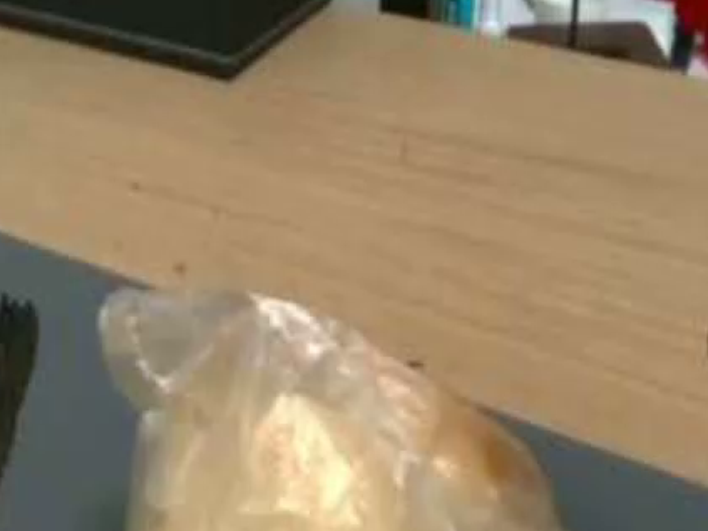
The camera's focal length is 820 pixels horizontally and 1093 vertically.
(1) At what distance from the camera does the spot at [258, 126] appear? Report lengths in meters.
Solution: 0.372m.
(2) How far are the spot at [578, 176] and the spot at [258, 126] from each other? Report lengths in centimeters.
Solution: 14.0cm.
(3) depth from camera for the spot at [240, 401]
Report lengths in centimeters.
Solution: 13.4cm.
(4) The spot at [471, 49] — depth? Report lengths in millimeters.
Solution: 448mm.
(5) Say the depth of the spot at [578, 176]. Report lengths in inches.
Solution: 13.5in.
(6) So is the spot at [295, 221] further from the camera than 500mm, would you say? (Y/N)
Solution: N.
